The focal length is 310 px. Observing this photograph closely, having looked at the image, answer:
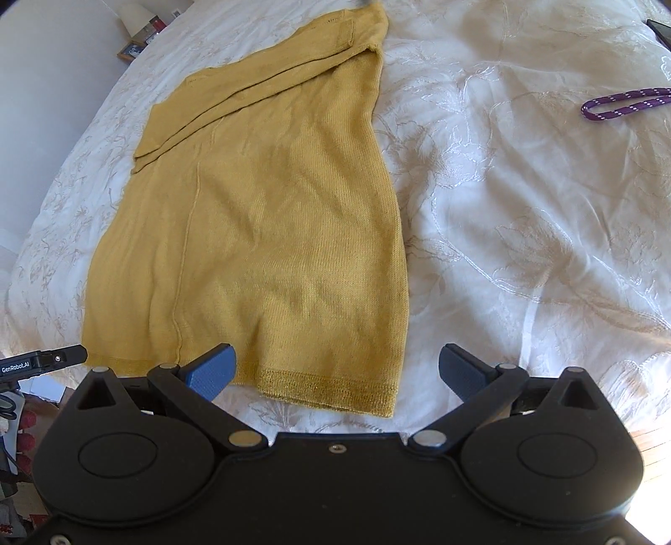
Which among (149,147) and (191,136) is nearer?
(191,136)

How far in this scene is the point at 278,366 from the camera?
0.190 m

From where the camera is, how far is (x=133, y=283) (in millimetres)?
275

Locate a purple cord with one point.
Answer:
(620, 102)

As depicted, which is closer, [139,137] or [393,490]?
[393,490]

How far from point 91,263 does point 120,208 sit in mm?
89

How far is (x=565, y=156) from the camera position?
5.69 inches

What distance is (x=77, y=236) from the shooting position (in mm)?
405

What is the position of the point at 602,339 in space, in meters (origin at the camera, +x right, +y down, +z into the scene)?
(0.135, 0.031, 0.117)

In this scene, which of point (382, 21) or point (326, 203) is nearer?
point (326, 203)

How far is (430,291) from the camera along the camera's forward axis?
170 millimetres

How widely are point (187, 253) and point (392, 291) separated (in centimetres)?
18.2

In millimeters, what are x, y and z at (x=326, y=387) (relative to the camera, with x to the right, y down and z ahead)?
(-8, 63, 176)

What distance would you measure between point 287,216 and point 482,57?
22.6cm

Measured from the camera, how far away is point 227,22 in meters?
0.528

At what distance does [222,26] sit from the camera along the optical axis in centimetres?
52.8

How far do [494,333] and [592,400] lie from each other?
3.49 inches

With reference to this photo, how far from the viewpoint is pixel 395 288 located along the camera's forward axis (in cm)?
17.7
